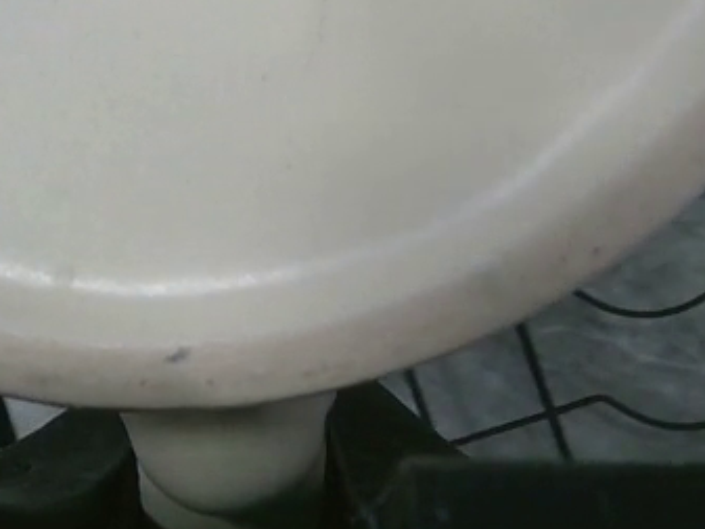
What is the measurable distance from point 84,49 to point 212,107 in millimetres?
10

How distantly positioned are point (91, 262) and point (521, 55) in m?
0.035

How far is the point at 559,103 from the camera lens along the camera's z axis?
0.061m

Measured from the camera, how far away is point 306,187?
61 millimetres

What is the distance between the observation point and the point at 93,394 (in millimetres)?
61

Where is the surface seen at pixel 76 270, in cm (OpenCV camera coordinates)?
(-2.1, 0.0, 6.0)

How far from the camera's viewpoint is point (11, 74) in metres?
0.058

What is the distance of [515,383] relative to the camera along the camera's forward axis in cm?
27.2

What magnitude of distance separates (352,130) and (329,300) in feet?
0.041

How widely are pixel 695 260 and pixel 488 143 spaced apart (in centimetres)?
22.6

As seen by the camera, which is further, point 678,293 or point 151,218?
point 678,293

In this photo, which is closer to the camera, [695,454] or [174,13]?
[174,13]

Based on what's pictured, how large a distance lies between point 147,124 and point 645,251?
23.3cm

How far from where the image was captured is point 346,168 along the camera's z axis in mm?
61

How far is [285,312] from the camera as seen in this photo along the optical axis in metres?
0.061

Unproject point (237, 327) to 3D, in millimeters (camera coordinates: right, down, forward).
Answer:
(-9, 5, 60)

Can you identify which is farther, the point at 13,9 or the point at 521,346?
the point at 521,346

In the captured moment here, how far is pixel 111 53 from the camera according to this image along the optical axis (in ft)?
0.191

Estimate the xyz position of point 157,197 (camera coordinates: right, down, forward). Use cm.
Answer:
(-1.5, -0.5, 6.0)

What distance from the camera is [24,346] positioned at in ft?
0.195
